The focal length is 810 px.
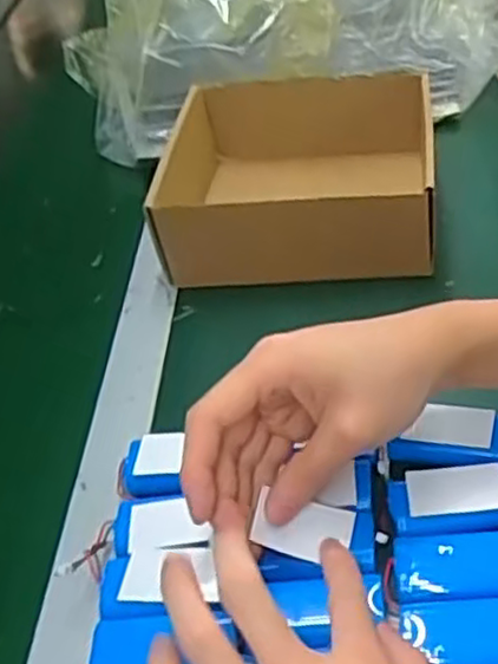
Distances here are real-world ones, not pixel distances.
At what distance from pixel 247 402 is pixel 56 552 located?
159 millimetres

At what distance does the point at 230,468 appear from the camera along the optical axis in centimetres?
39.2

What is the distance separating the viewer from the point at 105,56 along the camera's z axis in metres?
0.835

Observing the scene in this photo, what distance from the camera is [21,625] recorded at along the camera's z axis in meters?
0.421

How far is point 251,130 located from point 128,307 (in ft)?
0.715

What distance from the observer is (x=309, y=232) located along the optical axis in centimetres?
57.1

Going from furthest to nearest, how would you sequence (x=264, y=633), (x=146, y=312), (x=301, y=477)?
(x=146, y=312), (x=301, y=477), (x=264, y=633)

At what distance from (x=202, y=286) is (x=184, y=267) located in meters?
0.019

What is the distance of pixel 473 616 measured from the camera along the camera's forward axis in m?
0.355

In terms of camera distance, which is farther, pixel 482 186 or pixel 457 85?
pixel 457 85

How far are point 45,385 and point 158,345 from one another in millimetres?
80

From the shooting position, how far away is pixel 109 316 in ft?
2.013

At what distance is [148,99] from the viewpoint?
0.827 meters

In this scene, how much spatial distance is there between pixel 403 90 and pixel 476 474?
38.7cm

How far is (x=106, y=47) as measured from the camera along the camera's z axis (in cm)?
83.3

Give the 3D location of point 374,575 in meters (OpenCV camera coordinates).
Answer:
(0.061, 0.119, 0.381)

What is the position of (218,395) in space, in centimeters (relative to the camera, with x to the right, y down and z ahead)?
(-1.2, 3.0, 37.5)

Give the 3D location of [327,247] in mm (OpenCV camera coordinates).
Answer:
(57, -59, 577)

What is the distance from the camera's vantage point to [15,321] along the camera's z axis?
0.644 m

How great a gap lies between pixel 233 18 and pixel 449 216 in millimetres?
268

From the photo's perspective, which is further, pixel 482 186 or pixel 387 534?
pixel 482 186

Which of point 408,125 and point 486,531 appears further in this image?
point 408,125

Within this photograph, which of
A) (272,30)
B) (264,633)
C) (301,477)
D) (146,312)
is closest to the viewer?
(264,633)
